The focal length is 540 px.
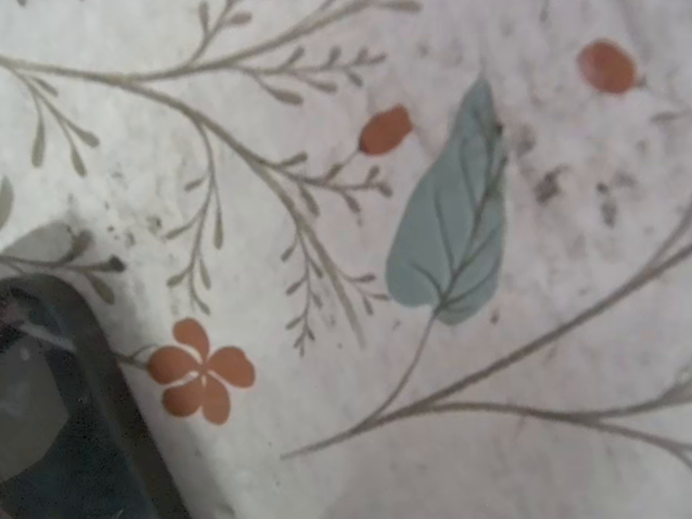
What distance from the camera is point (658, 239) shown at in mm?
79

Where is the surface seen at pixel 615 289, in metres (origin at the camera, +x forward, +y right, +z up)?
(0.080, 0.039, -0.005)

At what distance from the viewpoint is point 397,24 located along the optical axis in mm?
84

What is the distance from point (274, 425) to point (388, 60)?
58mm

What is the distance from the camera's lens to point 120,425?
84 mm

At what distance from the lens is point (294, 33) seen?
0.086 m

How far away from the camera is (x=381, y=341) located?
0.283ft

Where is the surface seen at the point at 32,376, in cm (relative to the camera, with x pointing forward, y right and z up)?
(8.6, -5.4, -1.9)

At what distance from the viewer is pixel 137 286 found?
0.305 feet

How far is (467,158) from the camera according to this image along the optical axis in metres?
0.083

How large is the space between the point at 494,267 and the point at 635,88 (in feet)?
0.094

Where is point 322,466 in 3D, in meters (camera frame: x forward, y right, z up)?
(0.089, -0.004, -0.034)

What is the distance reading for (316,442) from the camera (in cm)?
8.9

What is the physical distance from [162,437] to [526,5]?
0.087 metres

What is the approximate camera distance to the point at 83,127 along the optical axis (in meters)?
0.093

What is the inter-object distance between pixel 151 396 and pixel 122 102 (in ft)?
0.159

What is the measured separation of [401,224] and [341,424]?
33mm
